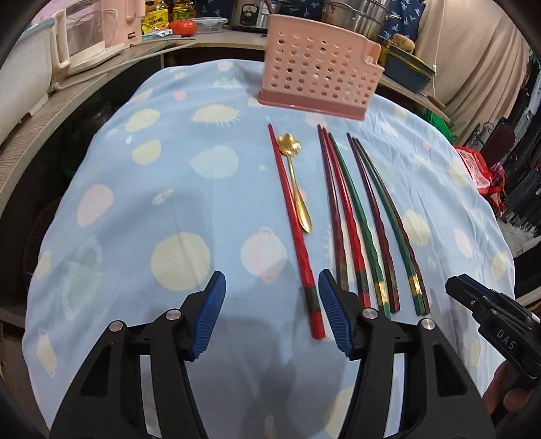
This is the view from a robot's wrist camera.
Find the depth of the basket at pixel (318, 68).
235 millimetres.
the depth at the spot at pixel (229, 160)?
Depth: 199 millimetres.
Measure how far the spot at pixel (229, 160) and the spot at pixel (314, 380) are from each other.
~204 millimetres
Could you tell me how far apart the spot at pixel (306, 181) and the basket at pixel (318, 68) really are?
185 millimetres
